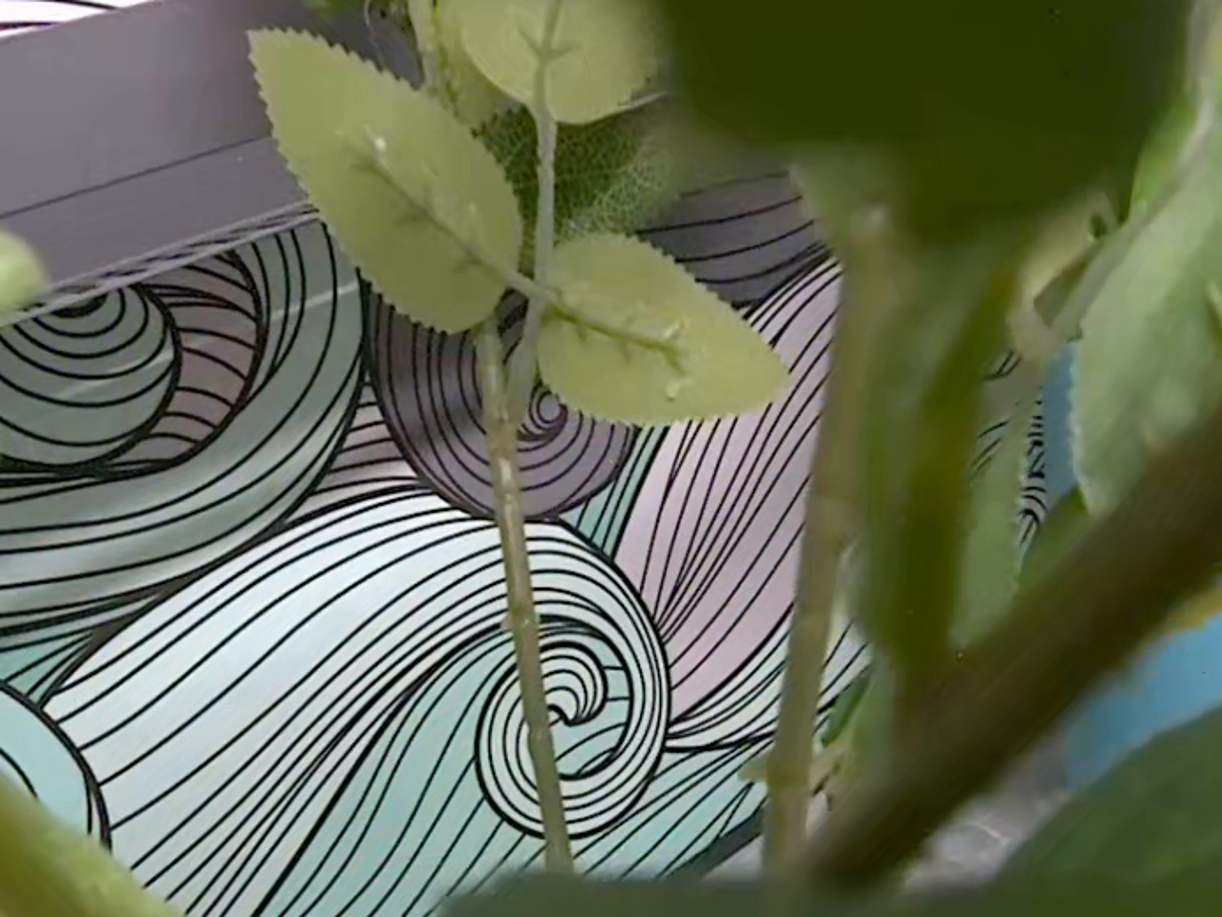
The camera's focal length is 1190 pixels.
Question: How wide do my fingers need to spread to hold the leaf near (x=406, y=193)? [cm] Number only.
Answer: 2.6

